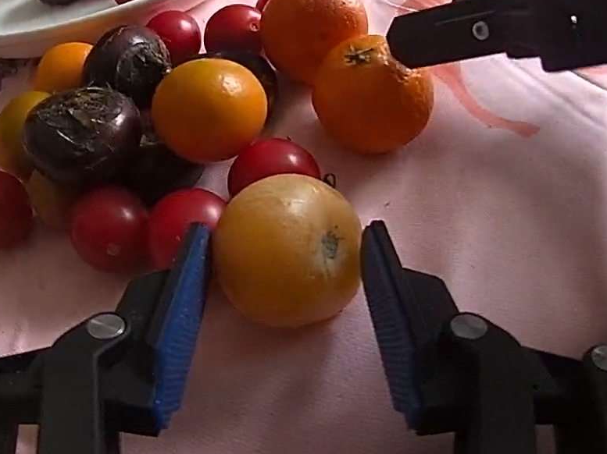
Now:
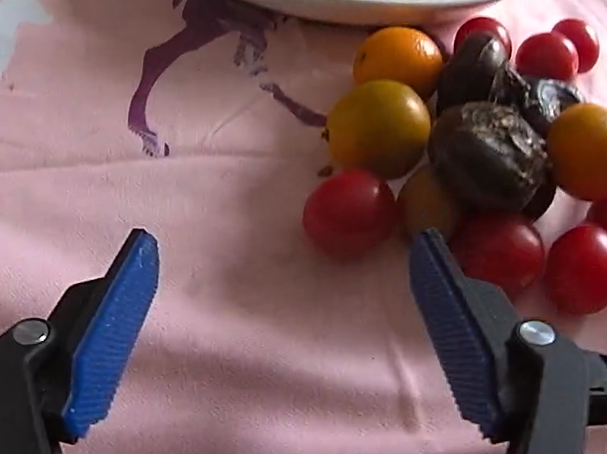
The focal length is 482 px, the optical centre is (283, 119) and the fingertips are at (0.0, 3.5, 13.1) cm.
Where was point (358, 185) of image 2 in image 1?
out of view
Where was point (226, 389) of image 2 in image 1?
out of view
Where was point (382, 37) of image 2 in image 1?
[48, 55]
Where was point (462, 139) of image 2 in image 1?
[32, 124]
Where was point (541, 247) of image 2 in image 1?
[140, 213]
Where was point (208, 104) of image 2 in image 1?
out of view
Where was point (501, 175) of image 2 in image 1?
[56, 149]
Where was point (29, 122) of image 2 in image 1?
out of view
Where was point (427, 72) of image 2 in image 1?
[73, 74]
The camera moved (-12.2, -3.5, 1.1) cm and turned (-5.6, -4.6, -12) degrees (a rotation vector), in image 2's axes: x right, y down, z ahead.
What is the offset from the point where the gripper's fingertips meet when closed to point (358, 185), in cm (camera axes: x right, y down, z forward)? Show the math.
Same point in image 1: out of view, so can't triangulate
Estimated depth ≈ 15.0 cm
Right of the camera = (x − centre x) × depth / focal length = (358 − 283) × 15.0 / 482 = 2.3 cm
Down from the camera = (y − centre y) × depth / focal length = (185 − 119) × 15.0 / 482 = 2.1 cm
From the fingertips = (right, down, depth) − fingertips = (2.3, 2.1, 15.0) − (0.0, 3.5, 13.1) = (2.3, -1.4, 1.9) cm
Between the fingers? no
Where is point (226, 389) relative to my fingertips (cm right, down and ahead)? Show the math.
Same point in image 1: out of view, so can't triangulate
Estimated depth ≈ 12.4 cm
Right of the camera ≈ -1.6 cm
Down from the camera ≈ 7.9 cm
From the fingertips = (right, down, depth) − fingertips = (-1.6, 7.9, 12.4) − (0.0, 3.5, 13.1) = (-1.6, 4.4, -0.7) cm
Between the fingers? no
